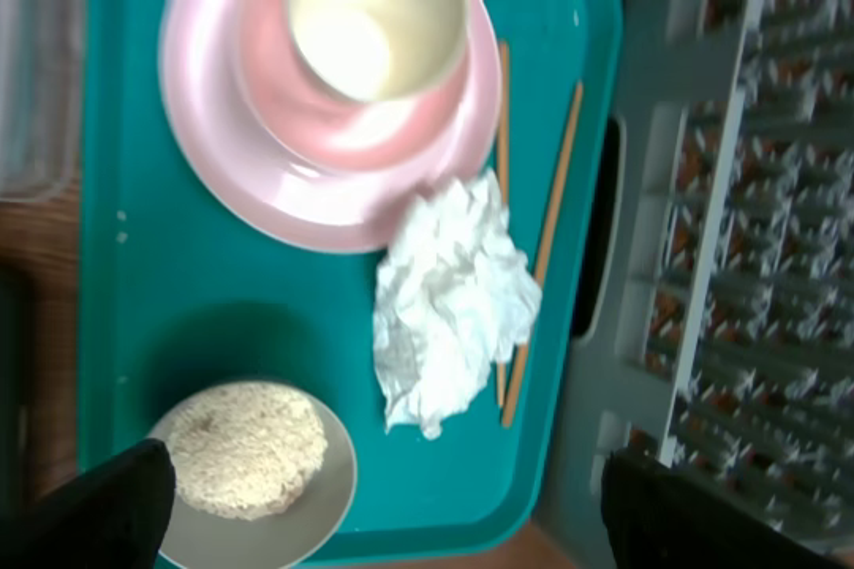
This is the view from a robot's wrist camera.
### How far ahead of your fingertips is the rice, counting only the way the gripper faces? No need to be exact.
0.17 meters forward.

### how far forward along the gripper's axis is the pale-pink plate at [328, 212] relative to the finger tips
No need to be exact.
I'd say 0.22 meters.

### To get my fingers lined up with the pale-pink plate at [328, 212], which way and how far do I move sideways? No need to be exact.
Should be 0.04 meters left.

### can u tell if the rice is left or right of gripper
My answer: left.

